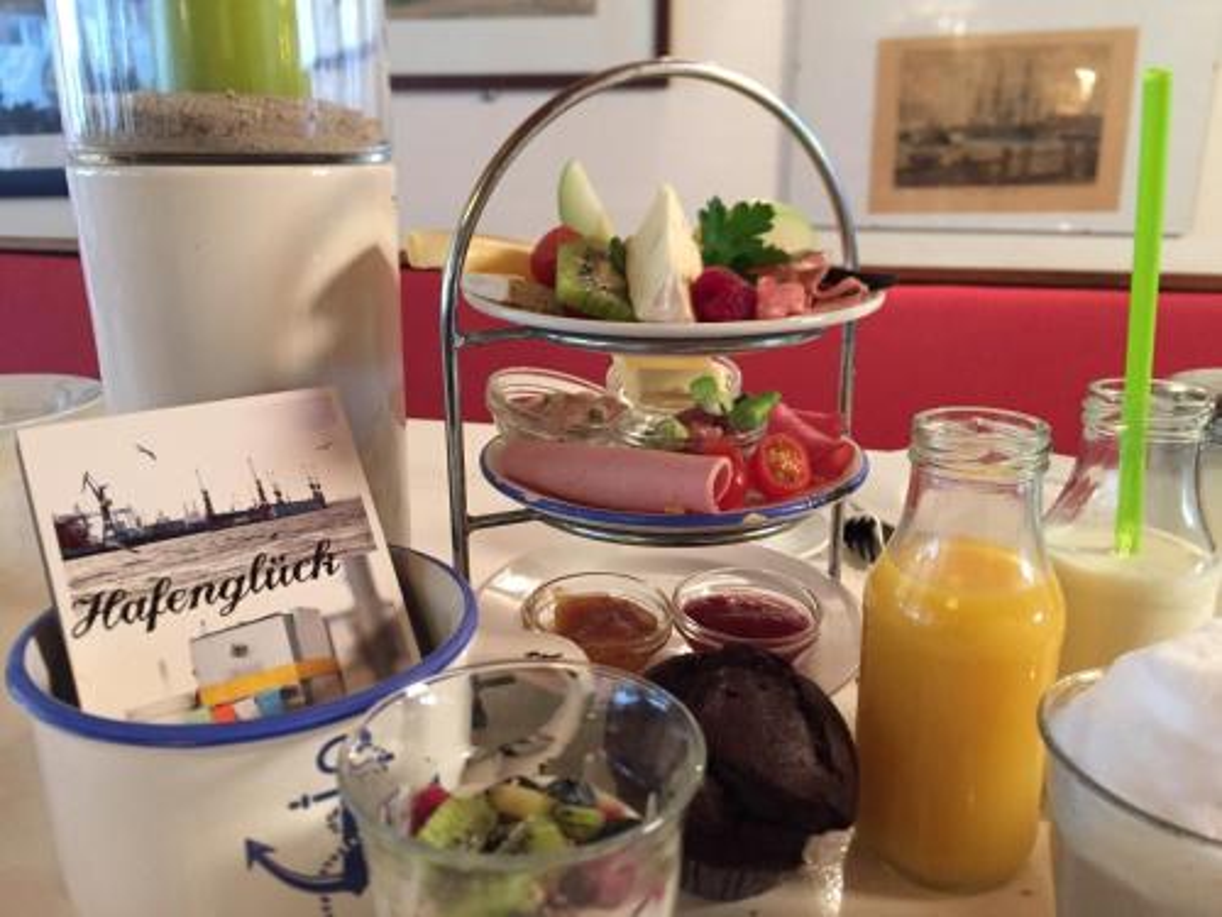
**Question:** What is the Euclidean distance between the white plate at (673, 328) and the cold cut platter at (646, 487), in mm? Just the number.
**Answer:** 83

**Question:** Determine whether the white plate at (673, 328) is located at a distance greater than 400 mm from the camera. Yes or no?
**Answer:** yes

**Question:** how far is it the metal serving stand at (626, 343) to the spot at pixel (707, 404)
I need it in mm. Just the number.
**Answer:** 115

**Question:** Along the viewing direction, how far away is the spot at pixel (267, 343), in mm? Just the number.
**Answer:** 795

